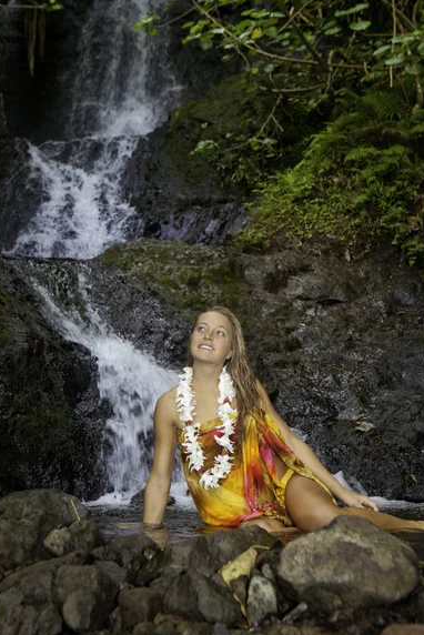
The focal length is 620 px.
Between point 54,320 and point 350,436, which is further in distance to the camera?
point 54,320

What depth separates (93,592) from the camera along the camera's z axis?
7.19 ft

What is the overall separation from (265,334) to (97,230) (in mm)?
5700

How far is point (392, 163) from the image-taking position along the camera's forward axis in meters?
8.70

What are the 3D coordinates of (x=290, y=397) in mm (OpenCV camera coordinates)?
(839, 863, 6641)

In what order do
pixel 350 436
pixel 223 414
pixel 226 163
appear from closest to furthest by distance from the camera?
1. pixel 223 414
2. pixel 350 436
3. pixel 226 163

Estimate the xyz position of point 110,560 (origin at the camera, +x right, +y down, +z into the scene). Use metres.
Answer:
(-0.42, 1.00, 2.55)

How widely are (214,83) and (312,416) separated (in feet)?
40.9

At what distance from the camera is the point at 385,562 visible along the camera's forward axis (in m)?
2.18

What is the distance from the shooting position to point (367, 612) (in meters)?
2.08

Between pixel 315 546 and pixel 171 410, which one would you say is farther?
pixel 171 410

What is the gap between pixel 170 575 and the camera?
2.38m

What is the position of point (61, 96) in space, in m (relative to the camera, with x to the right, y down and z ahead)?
(-4.30, -6.33, 17.70)

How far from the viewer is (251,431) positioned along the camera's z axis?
3.51m

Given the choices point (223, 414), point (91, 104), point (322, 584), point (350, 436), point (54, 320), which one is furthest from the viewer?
point (91, 104)

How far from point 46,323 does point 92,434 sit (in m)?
1.44

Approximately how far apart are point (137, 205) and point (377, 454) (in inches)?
308

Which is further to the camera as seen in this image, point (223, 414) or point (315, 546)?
point (223, 414)

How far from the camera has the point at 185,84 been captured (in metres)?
16.8

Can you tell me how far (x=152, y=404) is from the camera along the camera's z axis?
668 centimetres

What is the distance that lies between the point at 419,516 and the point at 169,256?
4920mm

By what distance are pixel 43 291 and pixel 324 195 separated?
4.35 m

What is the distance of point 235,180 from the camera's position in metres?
10.8
